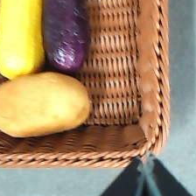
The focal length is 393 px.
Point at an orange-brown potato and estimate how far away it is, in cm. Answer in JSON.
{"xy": [40, 104], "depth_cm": 33.4}
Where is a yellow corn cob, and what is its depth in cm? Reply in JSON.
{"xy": [20, 13], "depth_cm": 36.6}
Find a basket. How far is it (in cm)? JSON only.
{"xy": [151, 13], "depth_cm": 34.1}
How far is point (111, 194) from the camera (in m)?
0.099
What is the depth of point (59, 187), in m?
0.400
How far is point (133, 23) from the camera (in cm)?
39.8
